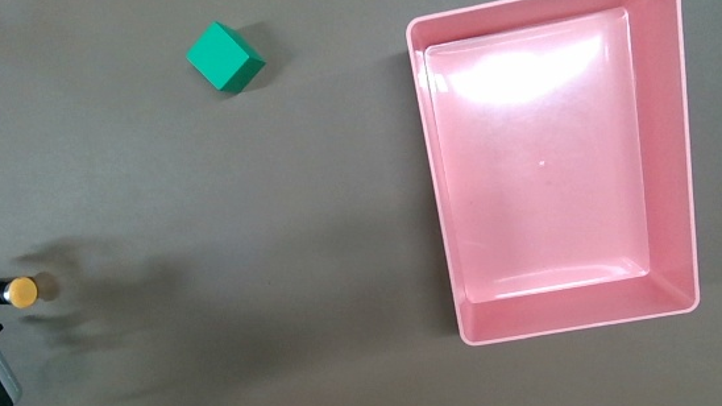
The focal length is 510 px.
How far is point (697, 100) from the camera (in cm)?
55.1
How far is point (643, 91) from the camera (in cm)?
53.3
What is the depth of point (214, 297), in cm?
63.8
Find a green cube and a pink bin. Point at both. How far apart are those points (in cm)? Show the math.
Green cube: pixel (220, 54), depth ~ 51.8 cm
Pink bin: pixel (554, 91), depth ~ 55.5 cm
Offset in the image plane ~ 35.1 cm
Depth offset = 55.5 - 51.8 = 3.7 cm
Total distance = sqrt(offset in the image plane**2 + depth offset**2) = sqrt(35.1**2 + 3.7**2) = 35.3 cm
